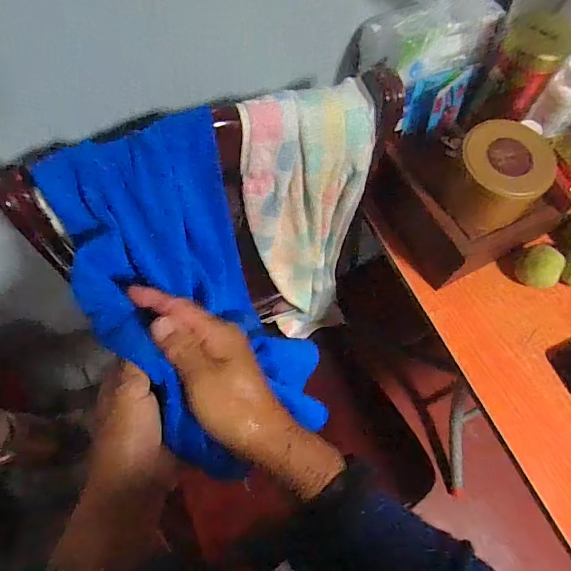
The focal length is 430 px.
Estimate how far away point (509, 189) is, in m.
0.465
